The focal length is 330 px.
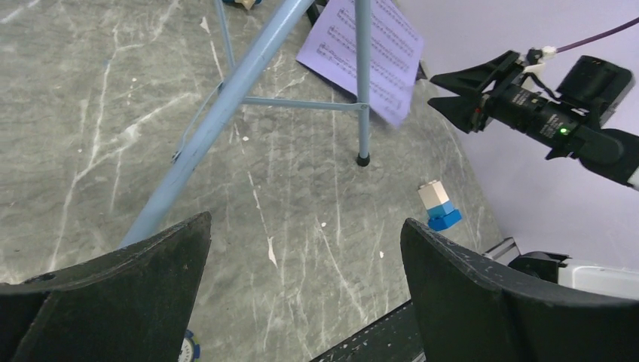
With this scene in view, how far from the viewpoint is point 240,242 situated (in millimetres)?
334

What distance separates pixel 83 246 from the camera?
25.1 centimetres

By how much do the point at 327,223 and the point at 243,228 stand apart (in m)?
0.12

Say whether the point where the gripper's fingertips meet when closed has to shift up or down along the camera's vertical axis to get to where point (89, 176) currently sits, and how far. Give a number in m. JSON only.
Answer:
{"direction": "up", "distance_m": 0.023}

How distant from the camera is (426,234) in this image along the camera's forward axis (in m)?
0.12

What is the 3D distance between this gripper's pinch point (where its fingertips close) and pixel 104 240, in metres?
0.20

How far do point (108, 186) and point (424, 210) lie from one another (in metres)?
0.47

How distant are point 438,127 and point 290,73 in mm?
402

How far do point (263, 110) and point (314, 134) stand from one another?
0.08 meters

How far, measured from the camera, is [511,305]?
0.06 metres

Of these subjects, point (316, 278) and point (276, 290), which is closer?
point (276, 290)

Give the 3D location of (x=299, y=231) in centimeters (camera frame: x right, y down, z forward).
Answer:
(-2.3, 5.7, 38.6)

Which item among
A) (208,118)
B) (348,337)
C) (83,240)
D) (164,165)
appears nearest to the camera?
(208,118)

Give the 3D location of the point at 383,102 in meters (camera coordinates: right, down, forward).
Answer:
(0.114, -0.142, 0.575)

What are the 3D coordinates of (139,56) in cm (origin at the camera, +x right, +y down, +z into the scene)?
(-18.9, -13.4, 34.0)

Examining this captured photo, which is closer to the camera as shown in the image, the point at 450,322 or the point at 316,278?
the point at 450,322

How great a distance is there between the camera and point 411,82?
642mm

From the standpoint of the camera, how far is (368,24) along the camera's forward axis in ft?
0.88

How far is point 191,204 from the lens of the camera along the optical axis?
317 millimetres

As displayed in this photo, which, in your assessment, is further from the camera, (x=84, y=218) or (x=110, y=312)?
(x=84, y=218)

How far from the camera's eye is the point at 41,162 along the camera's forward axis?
0.25m

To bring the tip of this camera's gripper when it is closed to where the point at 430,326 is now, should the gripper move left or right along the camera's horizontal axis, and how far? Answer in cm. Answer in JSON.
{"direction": "right", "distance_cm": 4.4}

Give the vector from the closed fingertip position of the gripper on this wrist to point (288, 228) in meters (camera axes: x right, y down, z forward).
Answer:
(-0.028, 0.036, 0.229)

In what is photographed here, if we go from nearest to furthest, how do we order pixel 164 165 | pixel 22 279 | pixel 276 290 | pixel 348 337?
pixel 22 279 → pixel 164 165 → pixel 276 290 → pixel 348 337

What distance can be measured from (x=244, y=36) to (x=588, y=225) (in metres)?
0.74

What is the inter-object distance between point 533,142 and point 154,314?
810mm

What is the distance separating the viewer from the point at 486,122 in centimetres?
50.5
